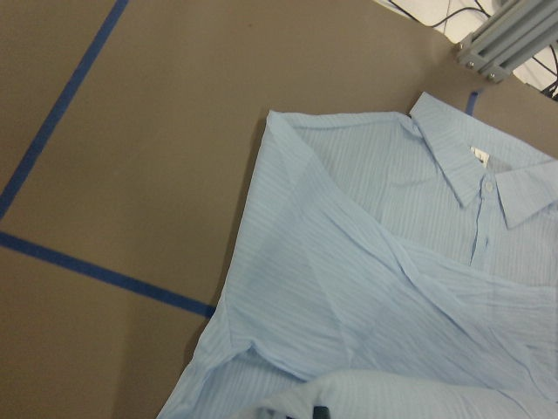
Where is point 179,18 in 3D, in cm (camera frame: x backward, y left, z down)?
(-40.6, 10.1, -19.4)

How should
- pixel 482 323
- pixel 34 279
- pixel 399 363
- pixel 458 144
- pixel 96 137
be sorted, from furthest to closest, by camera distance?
pixel 458 144, pixel 482 323, pixel 399 363, pixel 96 137, pixel 34 279

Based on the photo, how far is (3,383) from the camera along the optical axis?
28.4 cm

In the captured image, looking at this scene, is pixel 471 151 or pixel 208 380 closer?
pixel 208 380

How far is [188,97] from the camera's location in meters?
0.386

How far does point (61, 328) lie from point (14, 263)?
0.200ft

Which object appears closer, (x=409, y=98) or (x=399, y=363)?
(x=399, y=363)

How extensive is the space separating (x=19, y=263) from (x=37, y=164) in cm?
8.0

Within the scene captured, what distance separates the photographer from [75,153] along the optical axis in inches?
13.37

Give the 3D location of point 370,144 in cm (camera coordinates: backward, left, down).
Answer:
(-43.5, -9.8, -7.2)

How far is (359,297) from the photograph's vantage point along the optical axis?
0.382 m

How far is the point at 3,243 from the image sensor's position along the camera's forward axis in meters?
0.306

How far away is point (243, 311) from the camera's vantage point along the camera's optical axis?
0.346 m

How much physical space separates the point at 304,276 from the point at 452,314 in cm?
16.2

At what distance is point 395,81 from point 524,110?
19.2 centimetres

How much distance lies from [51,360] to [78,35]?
0.280 metres

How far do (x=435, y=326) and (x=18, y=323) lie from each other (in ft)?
1.183

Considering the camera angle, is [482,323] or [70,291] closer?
[70,291]

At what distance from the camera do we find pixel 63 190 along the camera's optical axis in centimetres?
32.9

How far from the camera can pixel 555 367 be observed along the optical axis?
0.429 m

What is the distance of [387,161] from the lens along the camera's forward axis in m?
0.436

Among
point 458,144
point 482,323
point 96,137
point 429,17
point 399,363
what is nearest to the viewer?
point 96,137

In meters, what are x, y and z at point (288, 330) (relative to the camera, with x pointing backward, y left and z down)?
(-0.354, -0.008, 0.103)
